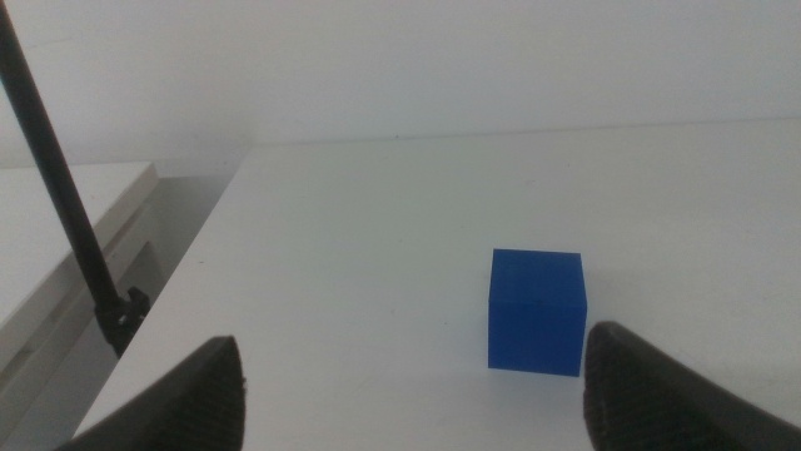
* **the blue cube at column 536, row 311 grip opening:** 5.0 centimetres
* **depth to the blue cube at column 536, row 311:** 30.2 centimetres
